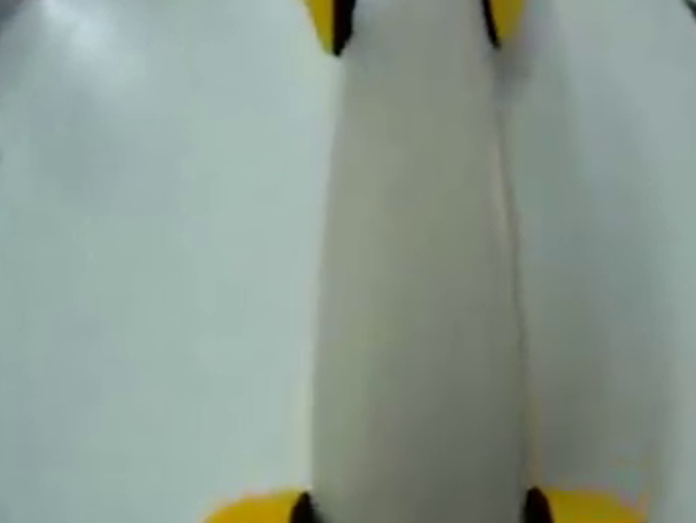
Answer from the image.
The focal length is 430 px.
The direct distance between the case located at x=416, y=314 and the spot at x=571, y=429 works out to 6.6 centimeters.
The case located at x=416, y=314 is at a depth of 10.4 centimeters.
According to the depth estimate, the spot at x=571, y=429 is 11.2 centimeters from the camera.
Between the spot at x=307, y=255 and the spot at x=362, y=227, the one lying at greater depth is the spot at x=307, y=255.
